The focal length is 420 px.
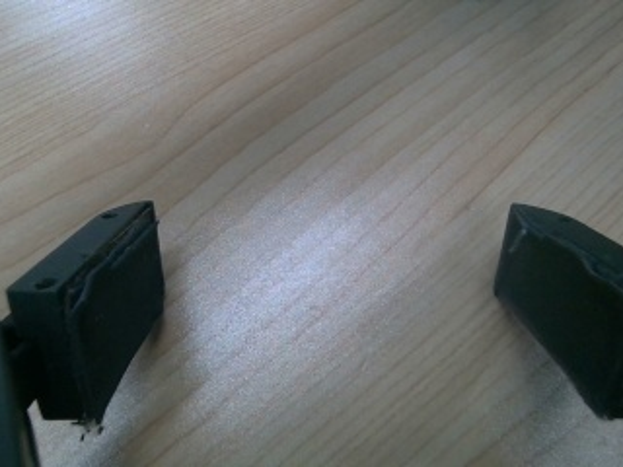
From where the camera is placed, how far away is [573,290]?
65mm

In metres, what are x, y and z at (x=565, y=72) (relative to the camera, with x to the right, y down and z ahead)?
(0.081, -0.052, 0.136)

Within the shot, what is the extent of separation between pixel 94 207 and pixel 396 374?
0.09m

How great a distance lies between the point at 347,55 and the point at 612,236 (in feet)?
0.30

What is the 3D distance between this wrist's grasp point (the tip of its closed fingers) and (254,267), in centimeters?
2.3

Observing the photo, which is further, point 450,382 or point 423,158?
point 423,158

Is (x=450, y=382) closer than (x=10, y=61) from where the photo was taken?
Yes

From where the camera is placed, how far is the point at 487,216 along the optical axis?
113 mm

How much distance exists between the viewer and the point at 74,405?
0.06 m

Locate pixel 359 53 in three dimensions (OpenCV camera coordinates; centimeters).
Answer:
(1.5, -5.8, 13.7)

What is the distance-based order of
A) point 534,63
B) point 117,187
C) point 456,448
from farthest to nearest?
point 534,63
point 117,187
point 456,448

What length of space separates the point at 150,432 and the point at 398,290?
6.4cm

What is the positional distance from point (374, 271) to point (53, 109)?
0.10m

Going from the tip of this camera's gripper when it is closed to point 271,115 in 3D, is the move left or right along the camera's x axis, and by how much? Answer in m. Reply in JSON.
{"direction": "left", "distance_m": 0.019}

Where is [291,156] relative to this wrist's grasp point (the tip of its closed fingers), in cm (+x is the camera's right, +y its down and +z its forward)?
(-1.3, -2.9, 0.5)

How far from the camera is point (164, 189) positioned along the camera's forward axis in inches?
4.45

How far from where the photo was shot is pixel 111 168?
115 mm

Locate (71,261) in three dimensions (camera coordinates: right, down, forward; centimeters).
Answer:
(-3.8, 0.5, 6.6)

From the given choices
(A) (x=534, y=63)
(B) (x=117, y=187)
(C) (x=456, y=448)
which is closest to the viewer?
(C) (x=456, y=448)

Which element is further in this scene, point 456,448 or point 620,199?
point 620,199

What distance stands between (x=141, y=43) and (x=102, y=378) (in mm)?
111

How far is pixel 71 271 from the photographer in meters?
0.06

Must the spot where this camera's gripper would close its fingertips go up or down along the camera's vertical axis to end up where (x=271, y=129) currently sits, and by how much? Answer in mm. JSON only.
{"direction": "up", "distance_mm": 38}

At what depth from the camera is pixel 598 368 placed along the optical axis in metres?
0.06

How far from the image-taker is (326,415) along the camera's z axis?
91 mm

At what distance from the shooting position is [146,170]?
0.12 meters
